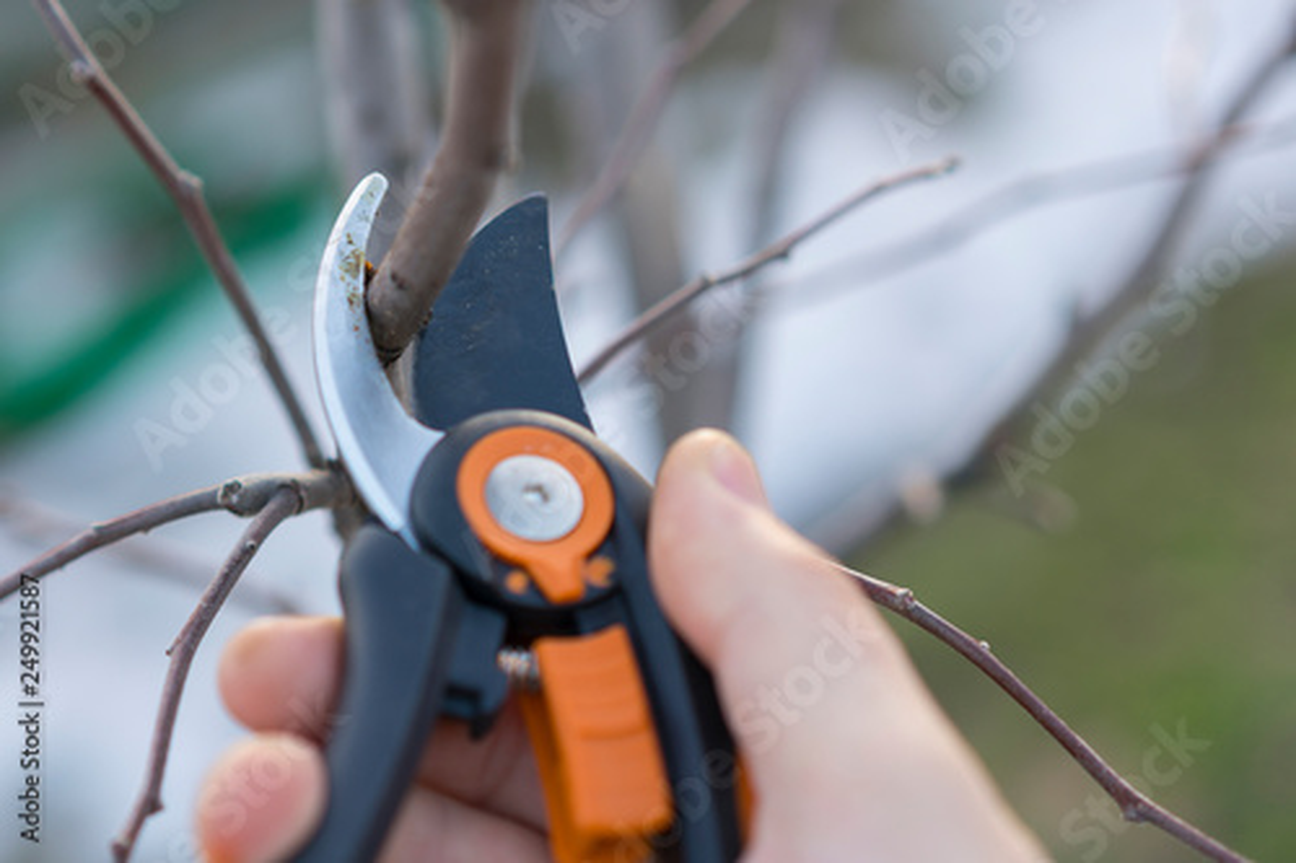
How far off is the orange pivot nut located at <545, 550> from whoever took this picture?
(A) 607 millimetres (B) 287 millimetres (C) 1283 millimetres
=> (B) 287 millimetres
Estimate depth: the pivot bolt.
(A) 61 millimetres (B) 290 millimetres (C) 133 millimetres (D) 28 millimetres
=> (B) 290 millimetres
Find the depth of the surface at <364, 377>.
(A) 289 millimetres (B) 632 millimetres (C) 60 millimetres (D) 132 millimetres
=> (A) 289 millimetres
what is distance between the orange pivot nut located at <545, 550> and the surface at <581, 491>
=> 12 millimetres
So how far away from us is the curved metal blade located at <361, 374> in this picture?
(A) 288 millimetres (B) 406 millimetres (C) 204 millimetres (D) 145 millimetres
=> (A) 288 millimetres
